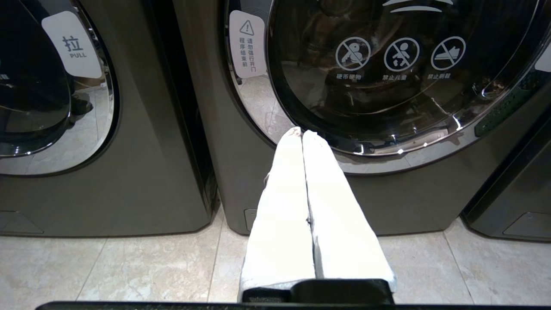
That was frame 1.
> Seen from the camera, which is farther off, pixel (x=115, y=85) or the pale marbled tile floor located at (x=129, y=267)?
The pale marbled tile floor located at (x=129, y=267)
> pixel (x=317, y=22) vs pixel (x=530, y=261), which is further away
Pixel (x=530, y=261)
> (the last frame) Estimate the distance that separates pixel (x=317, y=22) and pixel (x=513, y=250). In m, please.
0.851 m
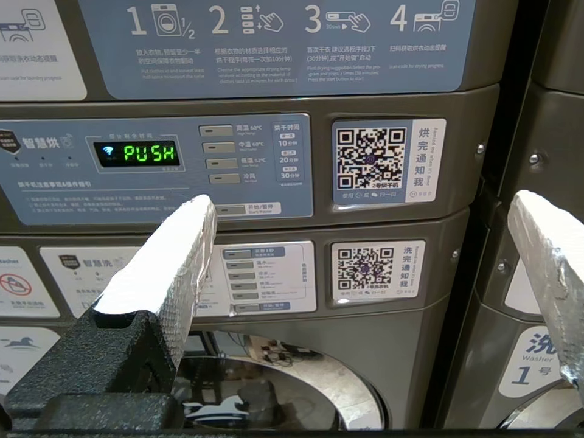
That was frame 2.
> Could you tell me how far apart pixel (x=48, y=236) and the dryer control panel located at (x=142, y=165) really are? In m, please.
0.139 m
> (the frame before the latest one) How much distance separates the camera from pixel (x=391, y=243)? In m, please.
0.806 m
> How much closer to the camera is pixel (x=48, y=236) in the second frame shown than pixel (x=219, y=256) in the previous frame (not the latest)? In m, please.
0.386 m
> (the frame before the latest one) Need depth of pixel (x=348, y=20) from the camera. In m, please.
0.401 m
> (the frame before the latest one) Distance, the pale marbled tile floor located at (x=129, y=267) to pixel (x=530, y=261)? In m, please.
1.111 m
